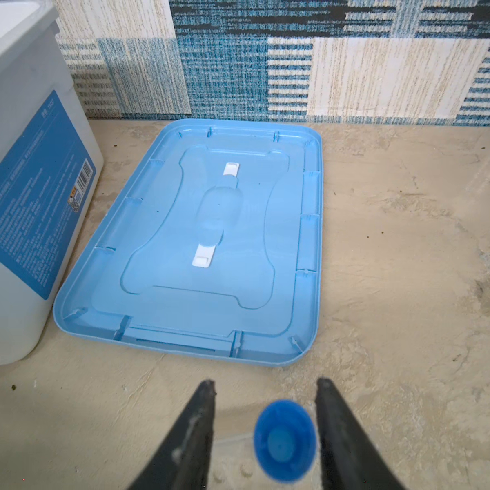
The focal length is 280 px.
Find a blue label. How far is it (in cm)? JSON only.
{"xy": [24, 211], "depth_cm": 23.7}
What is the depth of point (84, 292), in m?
0.275
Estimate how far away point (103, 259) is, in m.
0.298
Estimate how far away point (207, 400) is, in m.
0.082
